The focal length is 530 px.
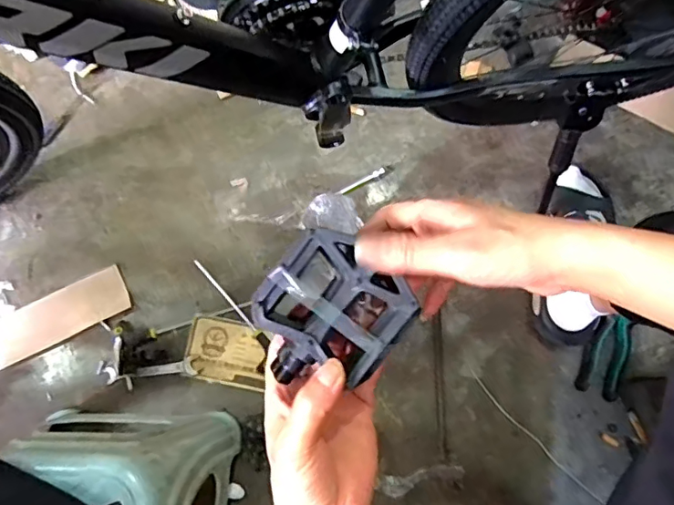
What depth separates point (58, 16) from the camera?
1.109ft

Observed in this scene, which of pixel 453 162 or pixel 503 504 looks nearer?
pixel 503 504

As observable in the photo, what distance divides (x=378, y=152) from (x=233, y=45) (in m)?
0.451

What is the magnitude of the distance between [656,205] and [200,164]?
729 millimetres

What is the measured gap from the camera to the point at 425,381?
772 millimetres

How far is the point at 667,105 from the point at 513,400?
0.555 metres

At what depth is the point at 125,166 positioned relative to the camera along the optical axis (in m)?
0.872

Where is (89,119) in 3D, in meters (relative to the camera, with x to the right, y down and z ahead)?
(-0.408, -0.220, 0.902)

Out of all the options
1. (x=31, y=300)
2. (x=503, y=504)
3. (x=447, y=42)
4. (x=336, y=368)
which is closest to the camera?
(x=336, y=368)

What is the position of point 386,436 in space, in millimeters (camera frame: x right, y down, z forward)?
(71, 264, 757)

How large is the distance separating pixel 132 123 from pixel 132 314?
31.9 cm

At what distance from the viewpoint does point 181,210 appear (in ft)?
2.798

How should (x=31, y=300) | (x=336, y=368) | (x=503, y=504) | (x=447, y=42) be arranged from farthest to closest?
(x=31, y=300)
(x=503, y=504)
(x=447, y=42)
(x=336, y=368)

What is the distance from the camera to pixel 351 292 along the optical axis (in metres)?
0.356

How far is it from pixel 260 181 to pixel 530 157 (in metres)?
0.437

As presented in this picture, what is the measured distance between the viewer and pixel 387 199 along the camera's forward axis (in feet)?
2.816

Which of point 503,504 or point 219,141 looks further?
point 219,141

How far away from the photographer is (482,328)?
79.6cm

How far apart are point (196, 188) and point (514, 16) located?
1.922 feet

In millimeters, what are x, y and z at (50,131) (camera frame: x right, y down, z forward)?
(-464, -197, 891)

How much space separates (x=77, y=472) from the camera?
54.5 centimetres

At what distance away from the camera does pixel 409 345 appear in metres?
0.785

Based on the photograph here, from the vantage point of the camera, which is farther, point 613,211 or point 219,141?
point 219,141
